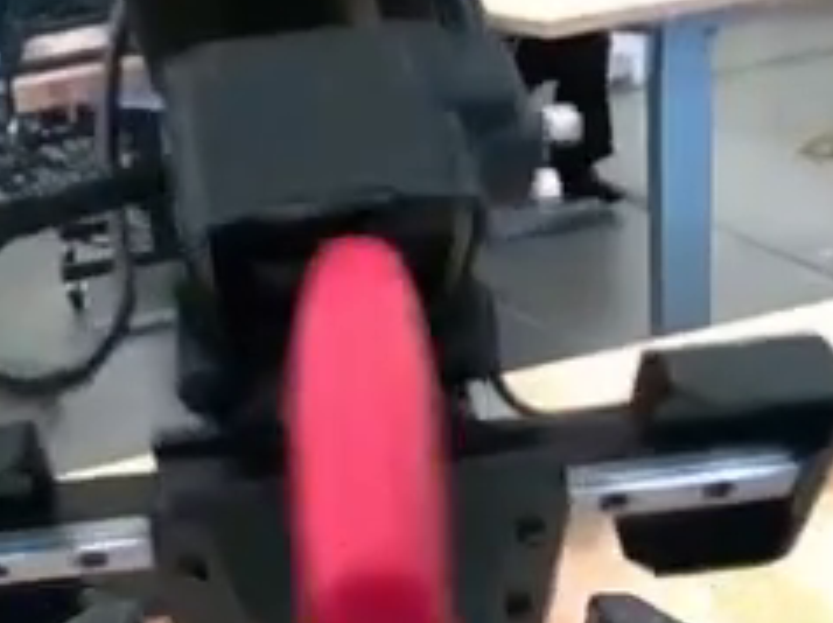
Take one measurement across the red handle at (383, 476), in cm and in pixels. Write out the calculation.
Actual size ≈ 1.7 cm
Edge pixels: (287, 481), (448, 473)
Apparent size = √((448 - 287)² + (481 - 473)²) = 161 px
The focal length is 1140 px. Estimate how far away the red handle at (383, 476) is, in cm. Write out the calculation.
Depth = focal length × actual size / apparent size = 1140 × 1.7 / 161 = 12.0 cm
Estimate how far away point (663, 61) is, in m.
2.02
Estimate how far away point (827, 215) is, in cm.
299.1
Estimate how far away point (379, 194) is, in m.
0.17
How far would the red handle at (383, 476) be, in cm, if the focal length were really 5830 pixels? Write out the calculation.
Depth = focal length × actual size / apparent size = 5830 × 1.7 / 161 = 61.6 cm
